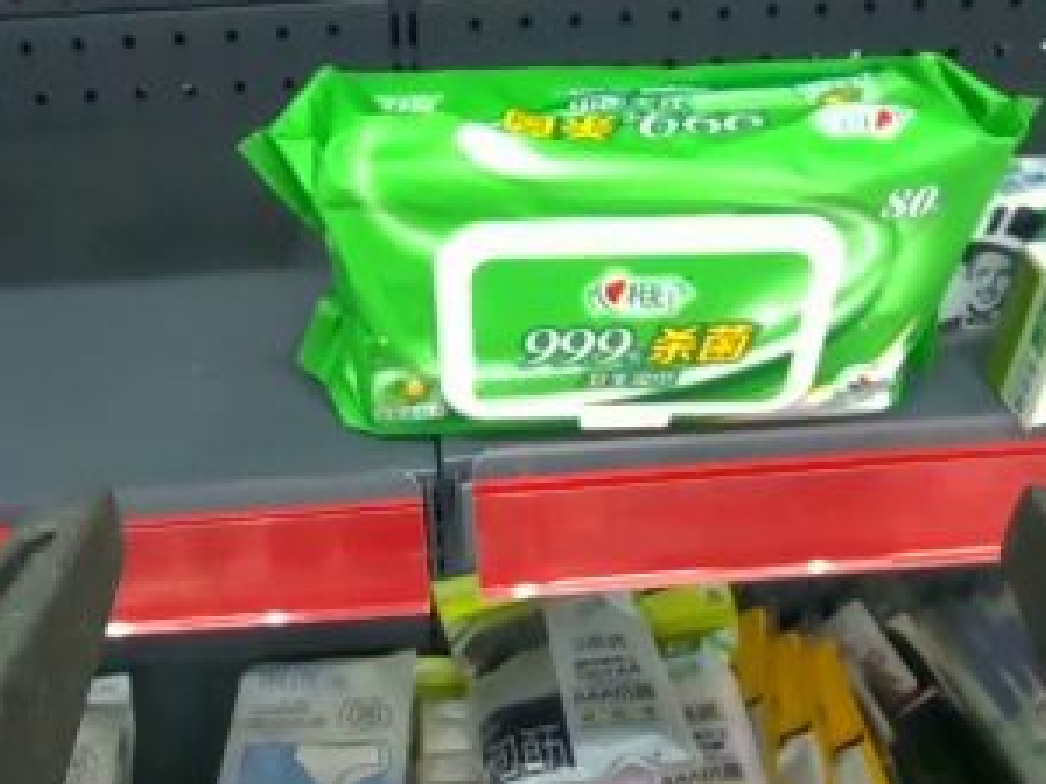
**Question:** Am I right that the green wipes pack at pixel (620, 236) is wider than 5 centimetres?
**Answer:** Yep.

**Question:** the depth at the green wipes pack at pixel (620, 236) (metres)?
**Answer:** Around 0.271 metres.

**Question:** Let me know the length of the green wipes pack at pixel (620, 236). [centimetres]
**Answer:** Around 15.4 centimetres.

